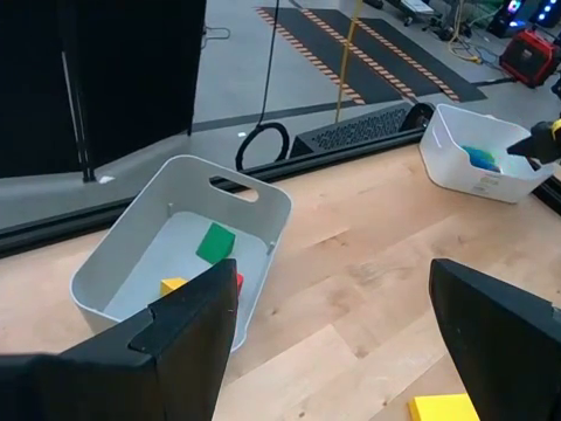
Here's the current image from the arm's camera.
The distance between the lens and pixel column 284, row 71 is 2.68 metres.
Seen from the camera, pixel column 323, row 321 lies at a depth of 0.40 metres.
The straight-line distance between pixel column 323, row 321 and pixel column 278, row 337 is 0.05 metres.
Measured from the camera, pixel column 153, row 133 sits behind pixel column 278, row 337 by 1.34 metres.
